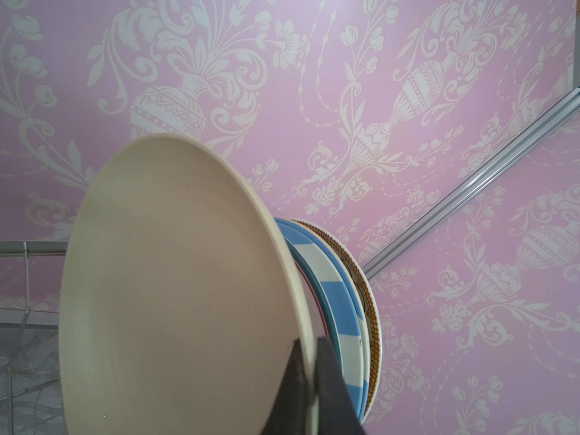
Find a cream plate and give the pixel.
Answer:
[170, 285]

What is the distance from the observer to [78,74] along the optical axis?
272 mm

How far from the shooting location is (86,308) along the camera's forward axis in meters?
0.18

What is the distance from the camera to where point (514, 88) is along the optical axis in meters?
0.44

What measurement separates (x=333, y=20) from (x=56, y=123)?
1.124ft

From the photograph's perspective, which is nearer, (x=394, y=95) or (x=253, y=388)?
(x=253, y=388)

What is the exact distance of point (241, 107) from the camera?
337 millimetres

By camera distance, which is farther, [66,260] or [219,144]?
[219,144]

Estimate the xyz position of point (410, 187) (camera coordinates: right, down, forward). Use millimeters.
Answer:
(281, -65, 544)

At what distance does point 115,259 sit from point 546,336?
68.6cm

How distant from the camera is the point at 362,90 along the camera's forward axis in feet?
1.20

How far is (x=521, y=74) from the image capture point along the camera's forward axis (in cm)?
42.5

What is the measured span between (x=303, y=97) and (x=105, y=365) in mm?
341

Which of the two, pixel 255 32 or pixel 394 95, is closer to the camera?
pixel 255 32

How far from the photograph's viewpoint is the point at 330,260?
0.624ft

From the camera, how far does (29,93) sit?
0.892 ft

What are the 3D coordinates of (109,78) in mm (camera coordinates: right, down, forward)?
(-196, -142, 280)

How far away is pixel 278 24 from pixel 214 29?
0.07 meters
